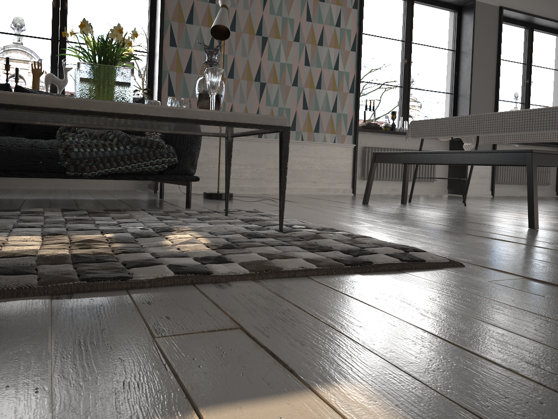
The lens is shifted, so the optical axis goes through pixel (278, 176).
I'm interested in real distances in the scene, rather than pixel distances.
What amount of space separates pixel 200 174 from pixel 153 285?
3813mm

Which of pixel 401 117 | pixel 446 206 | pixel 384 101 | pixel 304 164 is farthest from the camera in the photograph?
pixel 384 101

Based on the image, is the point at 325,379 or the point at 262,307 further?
the point at 262,307

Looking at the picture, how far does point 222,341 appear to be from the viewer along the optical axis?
81cm

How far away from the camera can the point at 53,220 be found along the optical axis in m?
2.14

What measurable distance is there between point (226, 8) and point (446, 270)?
10.5ft

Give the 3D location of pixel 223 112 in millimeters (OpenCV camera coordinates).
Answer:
(-219, -255, 1909)

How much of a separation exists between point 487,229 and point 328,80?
128 inches

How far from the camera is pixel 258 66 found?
16.9ft

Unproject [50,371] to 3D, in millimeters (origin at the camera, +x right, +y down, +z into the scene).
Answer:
(-317, 270, 668)

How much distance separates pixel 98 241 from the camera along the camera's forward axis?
1.61 m

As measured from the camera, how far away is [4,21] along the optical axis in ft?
101

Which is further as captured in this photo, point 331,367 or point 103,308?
point 103,308

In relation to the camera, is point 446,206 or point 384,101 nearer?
point 446,206

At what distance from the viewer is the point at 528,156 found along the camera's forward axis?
2.82 m

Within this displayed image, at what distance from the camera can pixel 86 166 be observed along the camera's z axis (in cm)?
279

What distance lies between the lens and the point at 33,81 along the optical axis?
429 cm

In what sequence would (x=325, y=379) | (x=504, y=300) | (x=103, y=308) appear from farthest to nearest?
(x=504, y=300) → (x=103, y=308) → (x=325, y=379)

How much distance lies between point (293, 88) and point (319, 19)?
0.85m

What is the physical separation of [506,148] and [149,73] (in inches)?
208

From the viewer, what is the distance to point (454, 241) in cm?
213

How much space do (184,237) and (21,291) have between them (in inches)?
29.5

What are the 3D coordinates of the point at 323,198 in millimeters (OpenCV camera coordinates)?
(442, 219, 4736)
